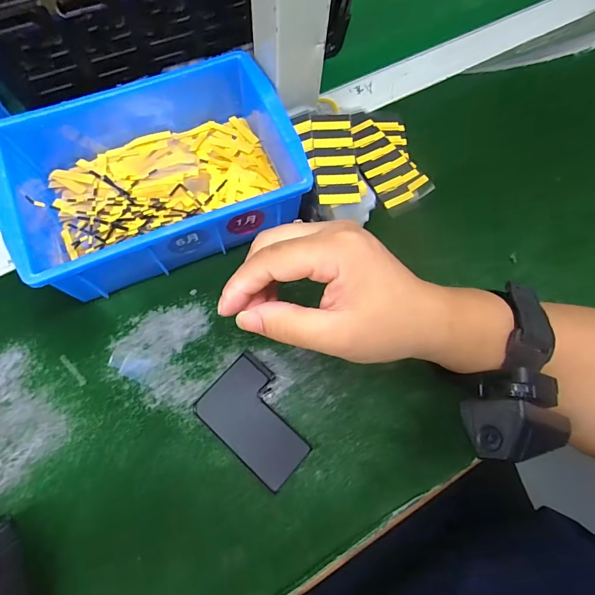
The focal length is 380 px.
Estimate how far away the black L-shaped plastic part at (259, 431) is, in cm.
25.9
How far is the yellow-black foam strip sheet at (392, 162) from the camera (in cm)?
34.1
